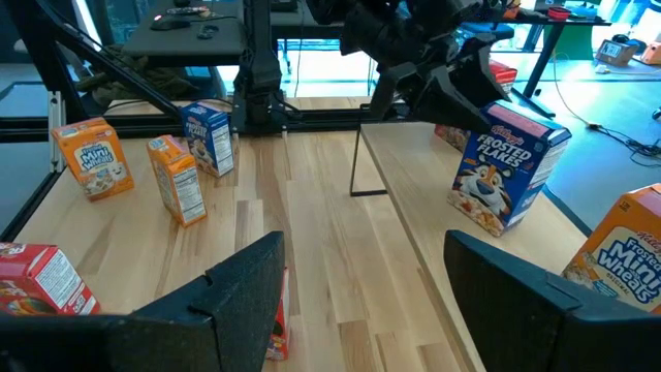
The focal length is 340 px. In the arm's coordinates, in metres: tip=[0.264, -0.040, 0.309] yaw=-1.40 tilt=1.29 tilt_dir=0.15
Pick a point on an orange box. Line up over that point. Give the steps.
Orange box: pixel (172, 160)
Where the gripper would land: below the image
Gap right in the image ≈ -0.228 m
Gap up in the image ≈ 0.315 m
Image right, in the arm's axes = (cos(yaw), sin(yaw)) = (cos(-1.40), sin(-1.40)) = (0.170, -0.985)
Image up, in the arm's axes = (-sin(yaw), cos(yaw)) = (0.985, 0.170)
Move = gap right · image right + gap up · image up = -0.228 · (0.170, -0.985) + 0.315 · (0.985, 0.170) = (0.272, 0.278) m
Target = tip + move = (0.264, -0.040) + (0.272, 0.278) = (0.536, 0.238) m
Length of the move = √(0.272² + 0.278²) = 0.389 m
Lined up before the move (within 0.02 m)? 0.389 ≥ 0.02, so no
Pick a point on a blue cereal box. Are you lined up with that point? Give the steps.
Blue cereal box: pixel (510, 158)
Where the gripper would land: below the image
Gap right in the image ≈ 0.164 m
Gap up in the image ≈ 0.200 m
Image right, in the arm's axes = (cos(yaw), sin(yaw)) = (cos(-1.40), sin(-1.40)) = (0.170, -0.985)
Image up, in the arm's axes = (-sin(yaw), cos(yaw)) = (0.985, 0.170)
Move = gap right · image right + gap up · image up = 0.164 · (0.170, -0.985) + 0.200 · (0.985, 0.170) = (0.225, -0.128) m
Target = tip + move = (0.264, -0.040) + (0.225, -0.128) = (0.489, -0.168) m
Length of the move = √(0.225² + (-0.128)²) = 0.259 m
Lined up (within 0.02 m)? 0.259 ≥ 0.02, so no
